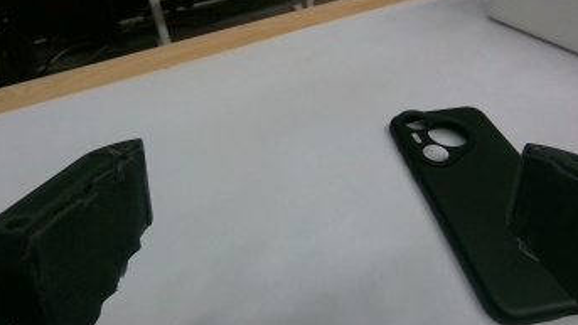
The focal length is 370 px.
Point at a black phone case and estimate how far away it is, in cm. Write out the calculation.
Pixel: (464, 182)
Endpoints: (437, 111), (547, 318)
Size in the image = √((547 - 437)² + (318 - 111)²) = 234 px
True size ≈ 15.2 cm
Distance from the camera = focal length · true size / size in the image = 370 · 15.2 / 234 = 24.0 cm
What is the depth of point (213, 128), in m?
0.298
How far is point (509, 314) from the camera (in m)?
0.172
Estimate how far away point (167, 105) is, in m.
0.326
